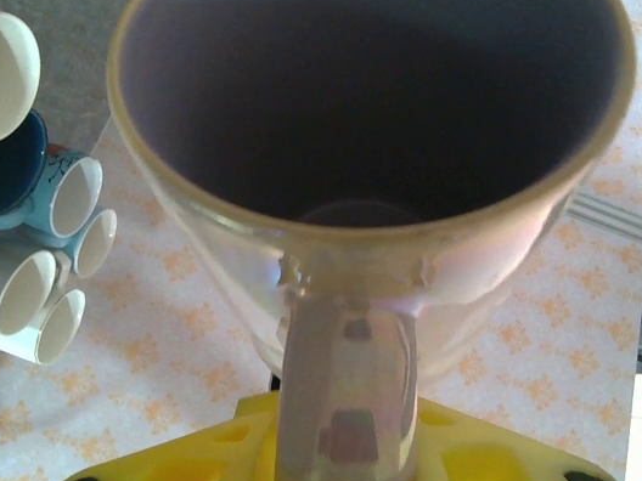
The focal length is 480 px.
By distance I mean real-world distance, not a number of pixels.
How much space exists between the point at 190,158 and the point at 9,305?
42.0cm

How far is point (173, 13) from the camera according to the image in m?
0.098

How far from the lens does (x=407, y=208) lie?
0.517 ft

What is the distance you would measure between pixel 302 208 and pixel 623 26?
107 millimetres

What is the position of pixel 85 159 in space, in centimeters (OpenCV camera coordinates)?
(-21.8, -7.5, 44.4)

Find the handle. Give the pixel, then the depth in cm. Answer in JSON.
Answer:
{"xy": [350, 378], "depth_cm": 6.2}

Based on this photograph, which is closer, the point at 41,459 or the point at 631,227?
the point at 41,459

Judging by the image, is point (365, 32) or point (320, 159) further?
point (320, 159)

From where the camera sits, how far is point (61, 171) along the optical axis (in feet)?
1.351

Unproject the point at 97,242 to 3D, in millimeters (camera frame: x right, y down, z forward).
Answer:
(-248, 2, 532)

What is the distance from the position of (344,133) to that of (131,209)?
679mm

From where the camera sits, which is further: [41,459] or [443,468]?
[41,459]

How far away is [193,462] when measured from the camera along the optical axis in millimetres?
71

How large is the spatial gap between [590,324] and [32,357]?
0.822 meters

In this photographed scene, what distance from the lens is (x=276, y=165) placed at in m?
0.147

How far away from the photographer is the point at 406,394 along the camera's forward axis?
6.4 centimetres

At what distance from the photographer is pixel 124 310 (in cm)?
71.3

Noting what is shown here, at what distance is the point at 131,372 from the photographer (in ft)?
2.270
